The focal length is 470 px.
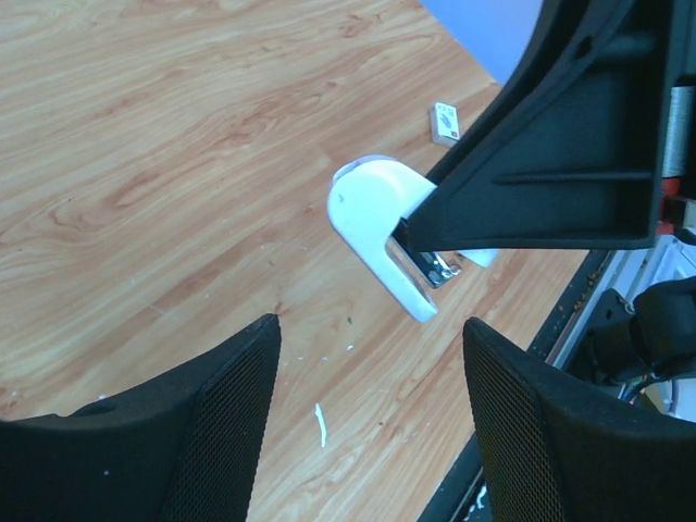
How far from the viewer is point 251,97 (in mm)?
501

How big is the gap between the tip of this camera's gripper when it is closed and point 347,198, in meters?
0.043

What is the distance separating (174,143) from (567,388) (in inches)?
16.91

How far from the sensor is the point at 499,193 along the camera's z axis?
0.514ft

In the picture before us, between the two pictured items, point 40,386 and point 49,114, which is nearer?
point 40,386

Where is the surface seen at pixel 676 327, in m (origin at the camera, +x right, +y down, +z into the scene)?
(0.303, 0.061, 0.412)

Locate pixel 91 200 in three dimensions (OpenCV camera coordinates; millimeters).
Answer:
(-207, -49, 390)

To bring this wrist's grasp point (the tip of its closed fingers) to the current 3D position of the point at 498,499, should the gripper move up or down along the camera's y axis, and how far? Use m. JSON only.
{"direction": "down", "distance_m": 0.034}

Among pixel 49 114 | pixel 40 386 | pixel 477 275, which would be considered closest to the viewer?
pixel 40 386

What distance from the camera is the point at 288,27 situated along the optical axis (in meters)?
0.569

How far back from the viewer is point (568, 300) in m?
0.555

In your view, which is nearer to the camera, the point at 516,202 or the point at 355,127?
the point at 516,202

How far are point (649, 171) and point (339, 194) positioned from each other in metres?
0.100

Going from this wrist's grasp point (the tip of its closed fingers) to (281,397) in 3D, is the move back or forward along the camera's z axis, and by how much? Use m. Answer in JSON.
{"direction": "forward", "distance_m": 0.229}

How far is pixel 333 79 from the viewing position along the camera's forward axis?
1.840 feet

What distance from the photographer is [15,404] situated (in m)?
0.313

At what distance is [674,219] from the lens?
151mm

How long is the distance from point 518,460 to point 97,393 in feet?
1.063

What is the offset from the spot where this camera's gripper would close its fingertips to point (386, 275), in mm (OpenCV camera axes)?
(7, -15, 20)

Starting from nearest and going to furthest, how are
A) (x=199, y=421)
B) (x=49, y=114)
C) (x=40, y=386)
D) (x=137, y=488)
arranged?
1. (x=137, y=488)
2. (x=199, y=421)
3. (x=40, y=386)
4. (x=49, y=114)

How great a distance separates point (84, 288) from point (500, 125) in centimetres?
32.9

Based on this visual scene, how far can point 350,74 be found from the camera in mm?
576

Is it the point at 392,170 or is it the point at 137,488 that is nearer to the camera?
the point at 137,488

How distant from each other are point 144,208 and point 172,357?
13.1 cm

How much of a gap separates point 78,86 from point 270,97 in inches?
6.99

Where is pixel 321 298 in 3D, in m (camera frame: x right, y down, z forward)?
(-0.024, 0.034, 0.429)

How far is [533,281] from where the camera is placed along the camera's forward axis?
1.782 feet
